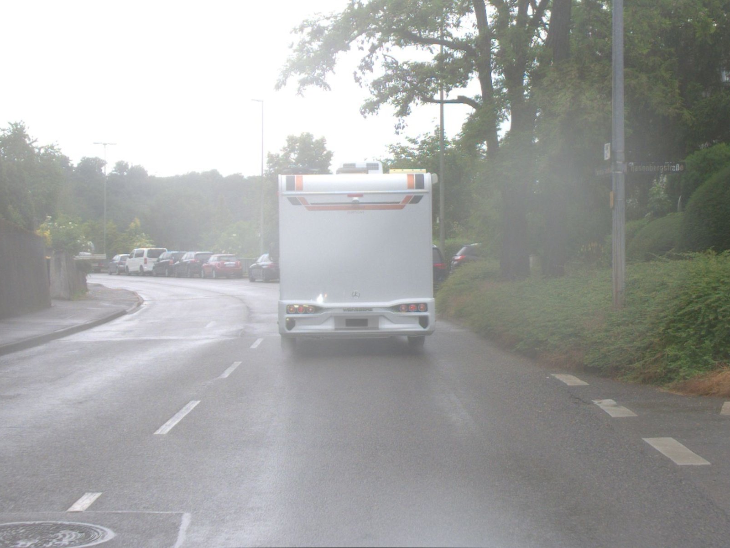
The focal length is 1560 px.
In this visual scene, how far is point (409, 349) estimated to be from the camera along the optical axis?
860 inches

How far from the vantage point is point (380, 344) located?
21758mm

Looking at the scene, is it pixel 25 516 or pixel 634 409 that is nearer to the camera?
pixel 25 516

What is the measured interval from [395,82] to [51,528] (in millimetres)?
30230

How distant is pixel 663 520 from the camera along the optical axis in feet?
29.5

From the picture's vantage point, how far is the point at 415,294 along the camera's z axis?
860 inches

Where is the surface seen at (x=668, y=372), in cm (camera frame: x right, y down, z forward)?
(337, 109, 1742)

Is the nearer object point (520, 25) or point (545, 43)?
point (520, 25)

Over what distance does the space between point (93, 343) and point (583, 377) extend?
11.1 metres

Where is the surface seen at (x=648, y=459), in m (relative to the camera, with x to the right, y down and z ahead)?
(2.10, 1.37, 11.66)

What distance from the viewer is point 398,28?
30.7m

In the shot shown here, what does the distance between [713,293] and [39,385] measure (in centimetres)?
781

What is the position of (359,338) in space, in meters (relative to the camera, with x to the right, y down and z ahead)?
(-0.08, 0.90, 21.84)

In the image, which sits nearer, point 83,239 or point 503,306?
point 503,306

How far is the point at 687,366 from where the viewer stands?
17.0 meters

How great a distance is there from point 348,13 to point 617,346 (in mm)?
14200

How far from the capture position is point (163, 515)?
29.7 ft

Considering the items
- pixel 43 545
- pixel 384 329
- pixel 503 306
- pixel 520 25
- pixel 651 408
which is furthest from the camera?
pixel 520 25

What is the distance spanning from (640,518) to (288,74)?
22871 mm

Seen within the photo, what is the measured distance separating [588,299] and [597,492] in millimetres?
12026

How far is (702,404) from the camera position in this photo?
1560 centimetres

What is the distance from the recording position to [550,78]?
3110 centimetres

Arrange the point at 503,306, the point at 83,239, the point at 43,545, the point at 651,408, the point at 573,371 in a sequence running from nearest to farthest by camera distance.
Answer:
the point at 43,545 < the point at 651,408 < the point at 573,371 < the point at 503,306 < the point at 83,239
